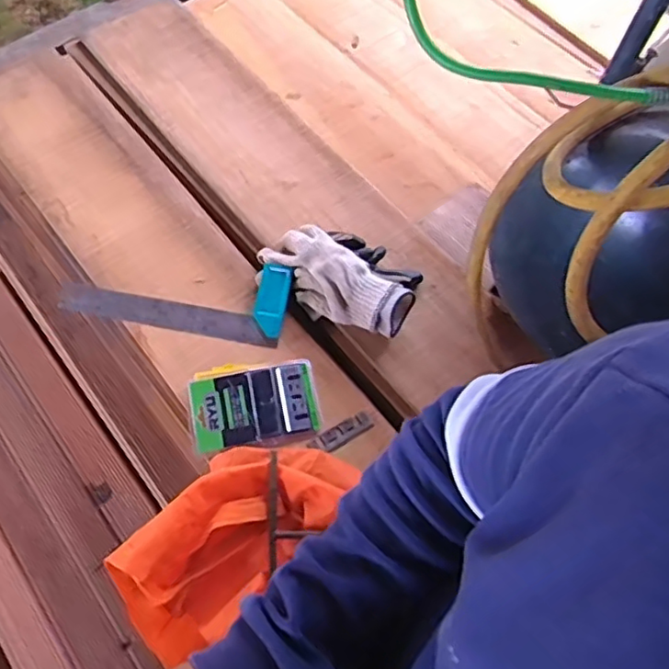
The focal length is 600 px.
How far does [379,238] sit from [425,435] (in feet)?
1.542

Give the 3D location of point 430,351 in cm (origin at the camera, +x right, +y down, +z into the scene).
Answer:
(12.6, 2.2, 79.5)

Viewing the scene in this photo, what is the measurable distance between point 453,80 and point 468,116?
73mm

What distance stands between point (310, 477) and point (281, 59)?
2.533ft

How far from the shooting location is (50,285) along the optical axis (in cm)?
100.0

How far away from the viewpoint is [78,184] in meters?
0.916

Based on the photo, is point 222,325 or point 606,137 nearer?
point 606,137

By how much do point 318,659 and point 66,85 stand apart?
984mm

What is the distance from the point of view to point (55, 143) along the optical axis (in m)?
0.949

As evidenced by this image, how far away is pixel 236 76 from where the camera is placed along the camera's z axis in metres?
1.016

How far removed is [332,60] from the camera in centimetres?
109.3

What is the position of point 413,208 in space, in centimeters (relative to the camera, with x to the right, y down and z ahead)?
(11.9, -19.1, 91.3)

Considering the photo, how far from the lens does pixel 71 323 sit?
933 mm

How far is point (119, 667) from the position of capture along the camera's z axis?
0.875 meters

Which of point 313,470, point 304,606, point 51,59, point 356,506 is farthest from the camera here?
point 51,59

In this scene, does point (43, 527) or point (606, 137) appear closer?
point (606, 137)

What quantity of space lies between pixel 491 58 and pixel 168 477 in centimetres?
95.0

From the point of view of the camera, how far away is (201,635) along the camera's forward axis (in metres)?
0.651

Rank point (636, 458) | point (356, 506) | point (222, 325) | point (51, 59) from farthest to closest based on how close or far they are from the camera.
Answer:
point (51, 59) → point (222, 325) → point (356, 506) → point (636, 458)

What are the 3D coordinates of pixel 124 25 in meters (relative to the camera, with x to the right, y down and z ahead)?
(-0.375, -0.553, 1.080)

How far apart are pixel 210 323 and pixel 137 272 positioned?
0.461 feet

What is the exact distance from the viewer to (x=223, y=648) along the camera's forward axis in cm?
38.8

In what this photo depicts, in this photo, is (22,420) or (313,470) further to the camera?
(22,420)
